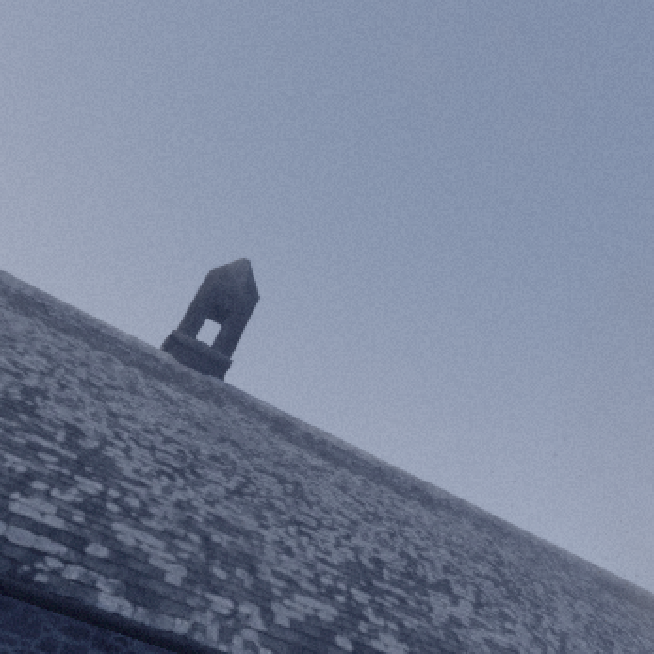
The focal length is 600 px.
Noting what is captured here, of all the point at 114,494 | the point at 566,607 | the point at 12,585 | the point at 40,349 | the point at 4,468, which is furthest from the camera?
the point at 566,607

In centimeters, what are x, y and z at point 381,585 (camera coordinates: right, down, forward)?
(120, 560, 1258)

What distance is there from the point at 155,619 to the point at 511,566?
38.3 ft

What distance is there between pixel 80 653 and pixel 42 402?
209 inches

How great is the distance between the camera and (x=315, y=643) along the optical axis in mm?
9991

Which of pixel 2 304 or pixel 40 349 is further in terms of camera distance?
pixel 2 304

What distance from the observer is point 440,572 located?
567 inches

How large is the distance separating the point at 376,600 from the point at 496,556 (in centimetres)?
648

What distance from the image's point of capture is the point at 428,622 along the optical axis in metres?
12.2

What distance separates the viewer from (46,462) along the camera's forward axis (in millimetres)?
10612

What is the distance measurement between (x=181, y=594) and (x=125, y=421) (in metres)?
4.75

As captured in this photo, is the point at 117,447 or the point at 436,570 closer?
the point at 117,447

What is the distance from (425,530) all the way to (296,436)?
445 cm

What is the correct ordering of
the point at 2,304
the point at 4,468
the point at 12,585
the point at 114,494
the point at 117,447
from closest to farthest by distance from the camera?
1. the point at 12,585
2. the point at 4,468
3. the point at 114,494
4. the point at 117,447
5. the point at 2,304

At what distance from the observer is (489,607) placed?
46.0 feet

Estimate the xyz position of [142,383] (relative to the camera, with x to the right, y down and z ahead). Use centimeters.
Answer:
(-448, 148, 1520)

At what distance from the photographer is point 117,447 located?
12.2m

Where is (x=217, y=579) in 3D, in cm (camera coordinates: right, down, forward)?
(-183, 435, 1022)

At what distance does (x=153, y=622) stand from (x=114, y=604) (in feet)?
2.04

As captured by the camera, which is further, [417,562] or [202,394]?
[202,394]

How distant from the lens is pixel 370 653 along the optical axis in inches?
412

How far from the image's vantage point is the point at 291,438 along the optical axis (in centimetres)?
1705

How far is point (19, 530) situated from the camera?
902 cm
